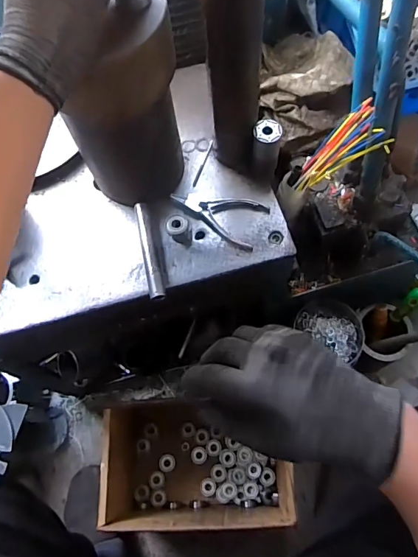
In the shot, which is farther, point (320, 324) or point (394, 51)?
point (320, 324)

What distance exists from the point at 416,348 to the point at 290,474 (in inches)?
17.65

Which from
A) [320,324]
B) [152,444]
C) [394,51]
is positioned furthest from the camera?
[152,444]

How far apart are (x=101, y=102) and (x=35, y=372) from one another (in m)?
0.650

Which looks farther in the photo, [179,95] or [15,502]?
[179,95]

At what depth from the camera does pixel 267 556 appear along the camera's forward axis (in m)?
0.834

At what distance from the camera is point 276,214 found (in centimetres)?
58.1

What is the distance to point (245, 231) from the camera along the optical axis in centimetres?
57.2

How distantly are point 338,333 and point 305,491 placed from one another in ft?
1.060

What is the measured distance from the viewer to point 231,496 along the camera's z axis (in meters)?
0.825

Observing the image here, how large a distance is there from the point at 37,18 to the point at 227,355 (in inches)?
11.28

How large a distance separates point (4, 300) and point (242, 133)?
380 mm

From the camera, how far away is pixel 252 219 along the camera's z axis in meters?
0.578

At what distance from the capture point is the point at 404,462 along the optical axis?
295 millimetres

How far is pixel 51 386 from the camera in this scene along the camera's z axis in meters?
0.914

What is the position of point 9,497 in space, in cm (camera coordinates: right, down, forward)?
(-24.9, 27.5, 55.6)

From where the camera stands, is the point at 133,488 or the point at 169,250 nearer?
the point at 169,250

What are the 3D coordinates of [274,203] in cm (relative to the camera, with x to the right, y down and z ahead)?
(9.3, -10.6, 58.5)

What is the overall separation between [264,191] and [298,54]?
43.4 centimetres

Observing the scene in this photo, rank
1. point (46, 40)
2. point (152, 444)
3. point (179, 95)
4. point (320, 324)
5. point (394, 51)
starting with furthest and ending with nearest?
1. point (152, 444)
2. point (320, 324)
3. point (179, 95)
4. point (394, 51)
5. point (46, 40)

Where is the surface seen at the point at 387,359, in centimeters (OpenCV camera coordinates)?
(33.5, 15.0, 78.2)

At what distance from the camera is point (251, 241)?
1.856ft

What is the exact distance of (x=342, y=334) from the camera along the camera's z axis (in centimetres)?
77.1
